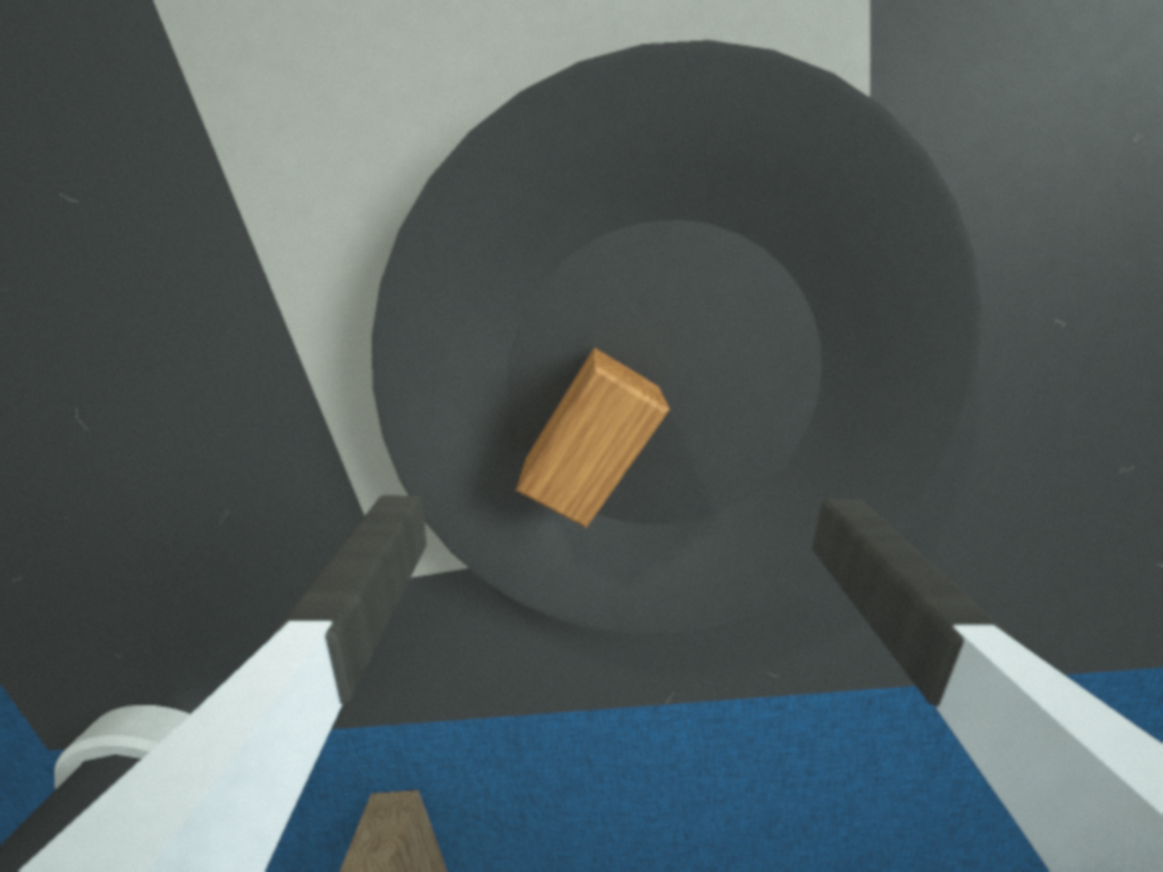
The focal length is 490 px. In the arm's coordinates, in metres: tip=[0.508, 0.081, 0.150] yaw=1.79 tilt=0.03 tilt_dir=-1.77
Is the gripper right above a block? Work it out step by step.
Block: pixel (591, 438)
Spot straight below the gripper: (611, 431)
Offset right in the image ≈ -0.006 m
Offset up in the image ≈ -0.003 m
Image right, in the arm's axes = (cos(yaw), sin(yaw)) = (cos(1.79), sin(1.79)) = (-0.217, 0.976)
Image up, in the arm's axes = (-sin(yaw), cos(yaw)) = (-0.976, -0.217)
Move = offset right × image right + offset up × image up = -0.006 × (-0.217, 0.976) + (-0.003) × (-0.976, -0.217) = (0.004, -0.005) m
Goal = tip + move = (0.508, 0.081) + (0.004, -0.005) = (0.512, 0.076) m
Distance to move = √(0.004² + (-0.005)²) = 0.006 m
Lined up (within 0.02 m)? 0.006 < 0.02, so yes
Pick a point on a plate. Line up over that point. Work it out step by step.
Plate: pixel (706, 291)
Spot straight below the gripper: (611, 431)
Offset right in the image ≈ 0.034 m
Offset up in the image ≈ 0.043 m
Image right, in the arm's axes = (cos(yaw), sin(yaw)) = (cos(1.79), sin(1.79)) = (-0.217, 0.976)
Image up, in the arm's axes = (-sin(yaw), cos(yaw)) = (-0.976, -0.217)
Move = offset right × image right + offset up × image up = 0.034 × (-0.217, 0.976) + 0.043 × (-0.976, -0.217) = (-0.049, 0.024) m
Goal = tip + move = (0.508, 0.081) + (-0.049, 0.024) = (0.459, 0.105) m
Distance to move = √((-0.049)² + 0.024²) = 0.055 m
Lined up before the move (within 0.02 m)? 0.055 ≥ 0.02, so no
